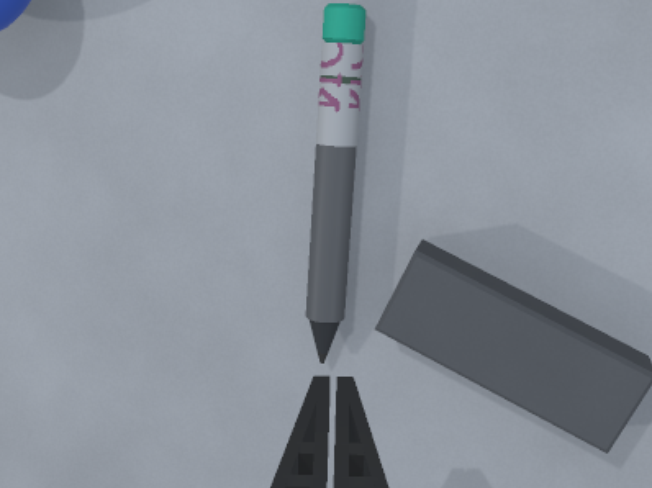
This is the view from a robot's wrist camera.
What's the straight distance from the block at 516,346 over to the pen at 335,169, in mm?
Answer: 60 millimetres
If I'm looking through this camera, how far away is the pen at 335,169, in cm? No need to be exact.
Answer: 19 centimetres
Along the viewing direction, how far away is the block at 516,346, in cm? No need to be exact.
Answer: 18 centimetres
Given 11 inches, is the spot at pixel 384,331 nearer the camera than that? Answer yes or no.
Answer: yes
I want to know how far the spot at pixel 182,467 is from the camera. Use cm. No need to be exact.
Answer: 23 centimetres
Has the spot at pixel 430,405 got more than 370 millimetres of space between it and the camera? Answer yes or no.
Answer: no
